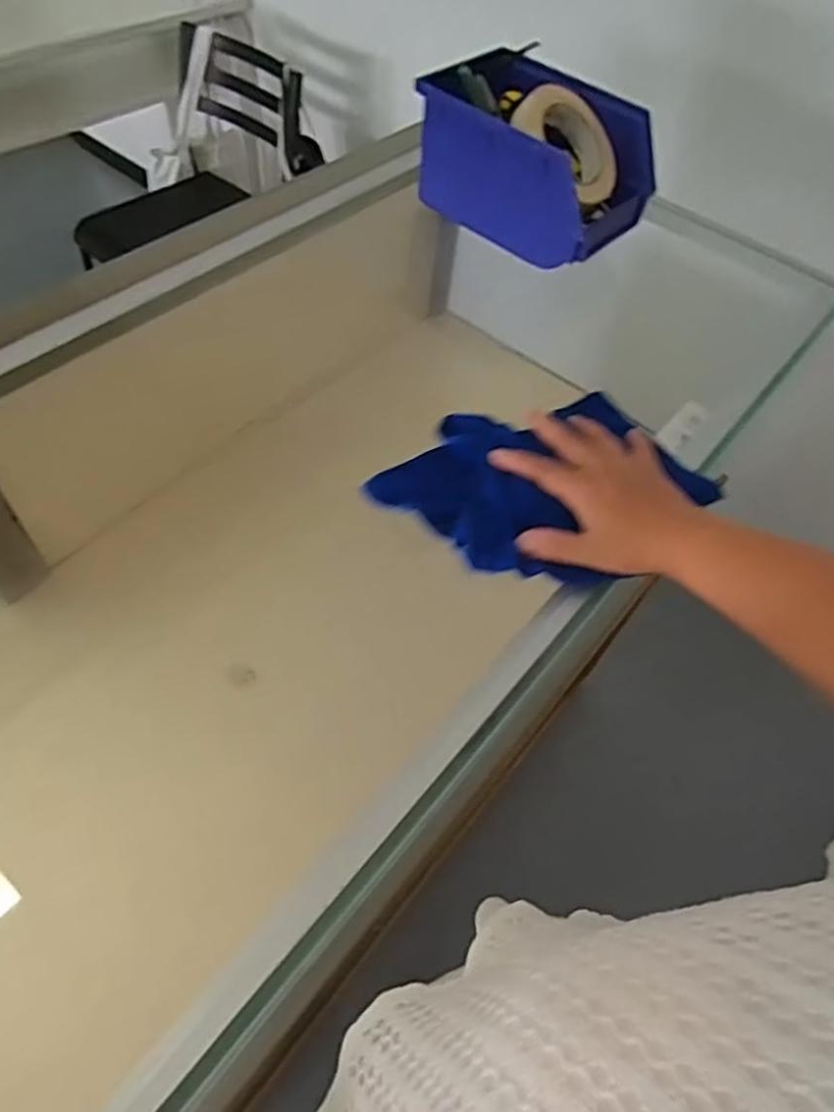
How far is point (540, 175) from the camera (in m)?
0.620
